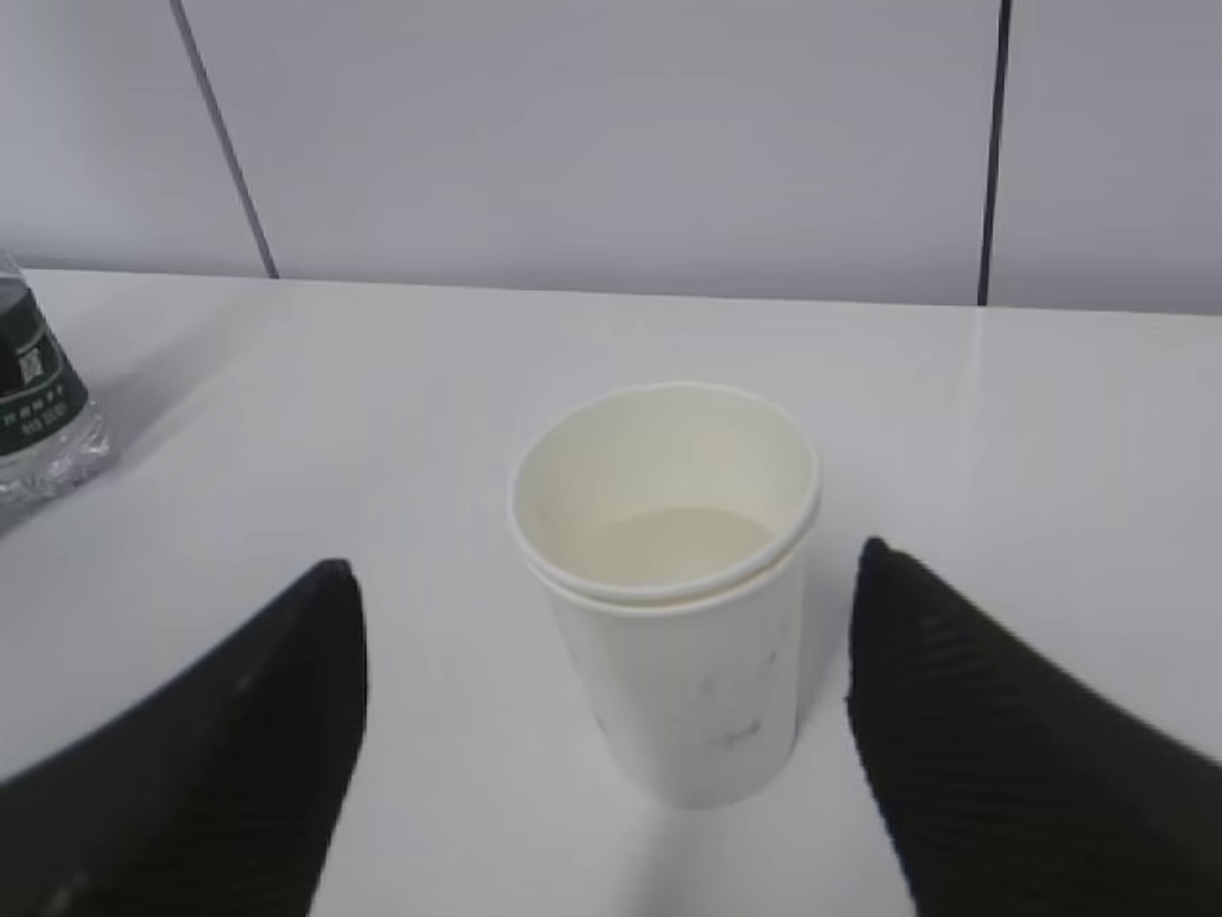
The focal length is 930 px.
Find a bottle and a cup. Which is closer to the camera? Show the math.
Bottle: at (52, 428), depth: about 40.3 cm
Cup: at (663, 505), depth: about 26.3 cm
Depths: 26.3 < 40.3
Answer: cup
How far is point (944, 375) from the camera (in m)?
0.38
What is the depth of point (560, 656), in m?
0.29
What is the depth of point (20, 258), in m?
0.68
